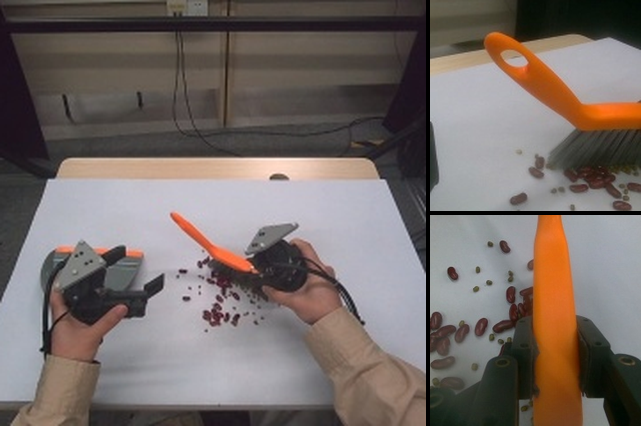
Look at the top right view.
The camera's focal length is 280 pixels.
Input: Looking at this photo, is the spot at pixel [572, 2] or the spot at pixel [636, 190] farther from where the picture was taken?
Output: spot at pixel [572, 2]
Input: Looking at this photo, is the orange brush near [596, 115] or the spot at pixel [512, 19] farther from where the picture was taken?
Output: spot at pixel [512, 19]
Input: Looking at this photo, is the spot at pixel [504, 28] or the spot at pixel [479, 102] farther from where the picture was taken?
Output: spot at pixel [504, 28]
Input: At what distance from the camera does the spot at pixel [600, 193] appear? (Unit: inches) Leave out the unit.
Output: 10.0
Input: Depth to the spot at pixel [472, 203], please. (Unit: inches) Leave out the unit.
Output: 9.1
